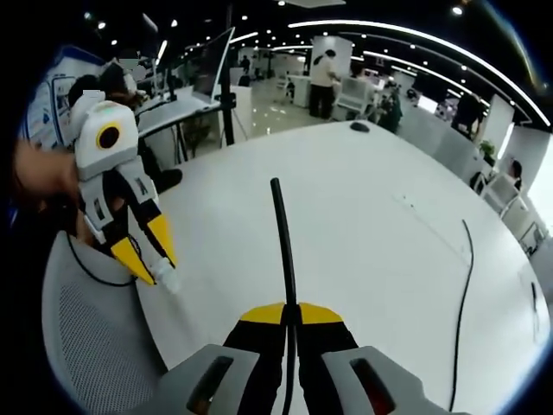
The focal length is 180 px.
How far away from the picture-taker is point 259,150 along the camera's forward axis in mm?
526

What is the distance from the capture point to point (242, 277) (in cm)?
25.7

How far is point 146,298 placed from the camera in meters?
0.207

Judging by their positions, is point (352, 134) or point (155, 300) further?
point (352, 134)

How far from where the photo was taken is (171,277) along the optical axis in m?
0.123

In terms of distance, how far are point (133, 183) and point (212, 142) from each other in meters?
2.316

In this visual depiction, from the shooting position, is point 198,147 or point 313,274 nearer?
point 313,274

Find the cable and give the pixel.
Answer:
[284,251]

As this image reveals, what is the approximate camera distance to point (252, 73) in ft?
13.500

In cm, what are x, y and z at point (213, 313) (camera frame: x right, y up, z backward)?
(-9.8, -13.7, -21.4)

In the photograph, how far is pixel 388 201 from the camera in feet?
1.330

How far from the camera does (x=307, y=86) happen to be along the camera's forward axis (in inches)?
122.60

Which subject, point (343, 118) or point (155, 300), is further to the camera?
point (343, 118)

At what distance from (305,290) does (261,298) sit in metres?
0.064

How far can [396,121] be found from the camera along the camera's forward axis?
1.800 metres

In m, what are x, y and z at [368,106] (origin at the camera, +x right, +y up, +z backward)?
(1.362, 1.745, -2.362)

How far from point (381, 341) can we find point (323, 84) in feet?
11.596

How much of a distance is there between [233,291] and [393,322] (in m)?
0.249
